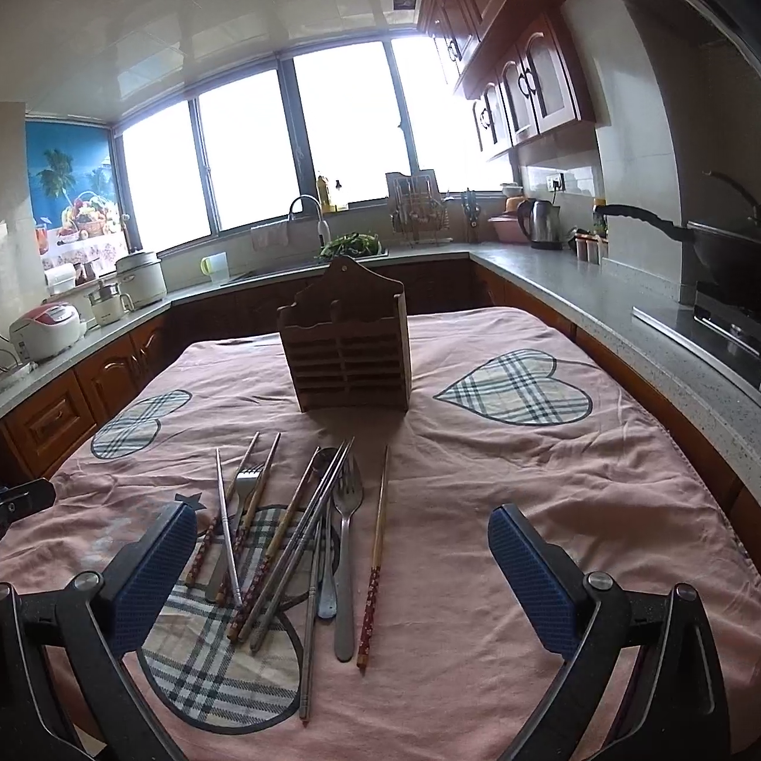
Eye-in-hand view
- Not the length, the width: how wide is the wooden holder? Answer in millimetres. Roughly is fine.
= 152
